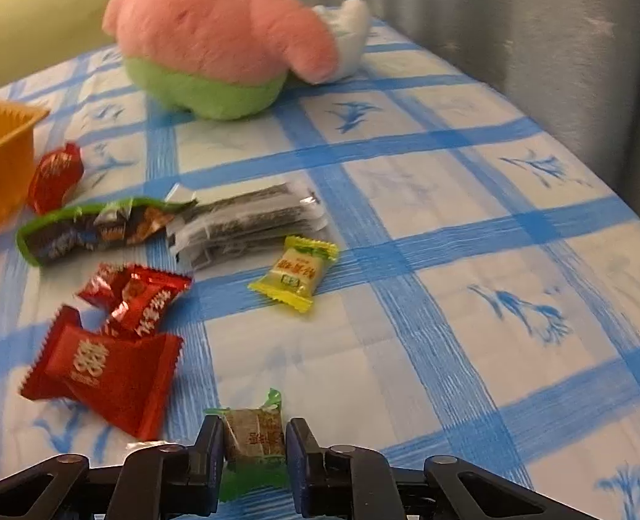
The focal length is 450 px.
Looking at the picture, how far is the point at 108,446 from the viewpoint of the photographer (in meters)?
0.170

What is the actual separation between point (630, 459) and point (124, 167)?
380mm

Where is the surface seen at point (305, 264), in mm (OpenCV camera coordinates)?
(-7, 2, 233)

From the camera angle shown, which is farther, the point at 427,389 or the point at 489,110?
the point at 489,110

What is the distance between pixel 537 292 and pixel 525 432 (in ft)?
0.282

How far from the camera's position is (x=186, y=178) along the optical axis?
318 millimetres

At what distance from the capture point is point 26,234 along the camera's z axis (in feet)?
0.743

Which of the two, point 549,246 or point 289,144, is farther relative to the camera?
point 289,144

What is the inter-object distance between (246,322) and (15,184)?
248mm

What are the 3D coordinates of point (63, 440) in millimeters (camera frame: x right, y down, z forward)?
(-113, 79, 172)

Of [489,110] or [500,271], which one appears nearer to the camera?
[500,271]

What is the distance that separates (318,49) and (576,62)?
0.203 metres

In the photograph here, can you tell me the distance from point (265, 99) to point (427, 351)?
256 mm

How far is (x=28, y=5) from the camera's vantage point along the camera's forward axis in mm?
1070

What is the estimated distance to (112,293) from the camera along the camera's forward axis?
8.41 inches

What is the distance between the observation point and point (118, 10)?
36.7 centimetres

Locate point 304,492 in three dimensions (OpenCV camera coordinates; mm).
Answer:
(-2, 49, 90)

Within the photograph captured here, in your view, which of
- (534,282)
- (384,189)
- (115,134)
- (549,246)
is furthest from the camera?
(115,134)

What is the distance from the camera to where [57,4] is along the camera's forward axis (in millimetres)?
1104

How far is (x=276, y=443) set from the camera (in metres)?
0.129

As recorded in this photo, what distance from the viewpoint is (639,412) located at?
0.575ft

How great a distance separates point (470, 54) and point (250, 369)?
1.852 ft

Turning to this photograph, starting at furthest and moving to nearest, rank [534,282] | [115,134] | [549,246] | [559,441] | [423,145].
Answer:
1. [115,134]
2. [423,145]
3. [549,246]
4. [534,282]
5. [559,441]
